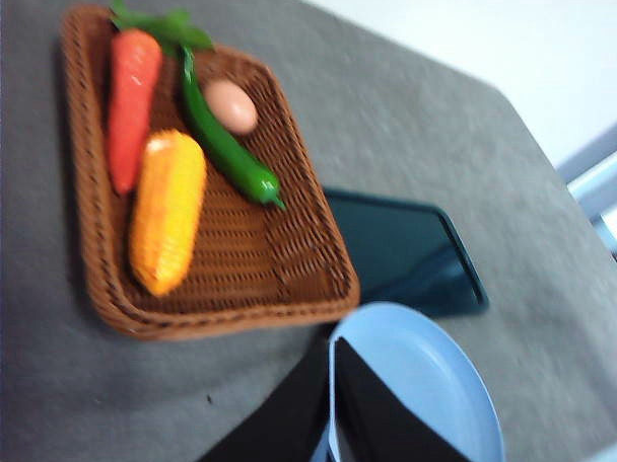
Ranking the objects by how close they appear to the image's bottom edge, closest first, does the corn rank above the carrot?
yes

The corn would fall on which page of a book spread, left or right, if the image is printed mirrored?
right

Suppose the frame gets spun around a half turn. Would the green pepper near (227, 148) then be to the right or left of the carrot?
left

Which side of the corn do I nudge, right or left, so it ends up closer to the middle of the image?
left

